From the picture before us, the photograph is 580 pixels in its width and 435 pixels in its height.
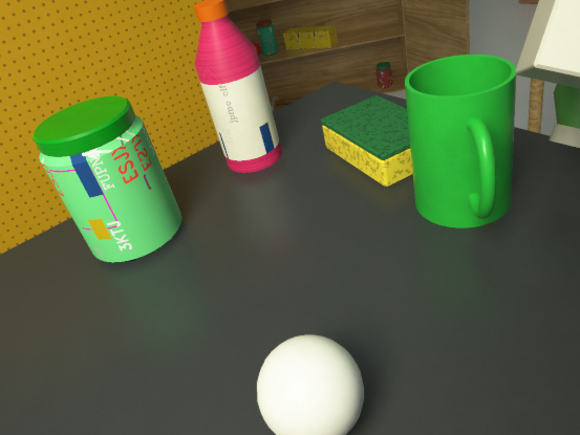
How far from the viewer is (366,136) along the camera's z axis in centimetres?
46.7

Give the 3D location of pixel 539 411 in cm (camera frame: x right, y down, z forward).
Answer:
(12.9, 10.0, 26.5)

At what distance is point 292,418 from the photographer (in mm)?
245

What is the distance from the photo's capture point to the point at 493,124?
340 millimetres

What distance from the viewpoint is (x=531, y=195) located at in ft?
1.326

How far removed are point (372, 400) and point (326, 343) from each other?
54mm

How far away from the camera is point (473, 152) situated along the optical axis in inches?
13.79

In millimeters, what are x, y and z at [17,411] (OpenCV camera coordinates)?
(-183, 130, 339)

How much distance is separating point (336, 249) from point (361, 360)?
0.108m

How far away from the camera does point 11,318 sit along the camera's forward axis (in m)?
0.420

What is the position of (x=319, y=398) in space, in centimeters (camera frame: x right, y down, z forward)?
(1.4, 8.7, 24.3)

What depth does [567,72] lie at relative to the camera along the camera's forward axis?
0.728 ft

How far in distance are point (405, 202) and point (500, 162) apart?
0.299 ft

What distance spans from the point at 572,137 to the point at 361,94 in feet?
0.992

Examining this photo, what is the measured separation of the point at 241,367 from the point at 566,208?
0.879 ft

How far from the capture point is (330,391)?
245mm

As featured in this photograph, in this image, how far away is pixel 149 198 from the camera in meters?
0.424
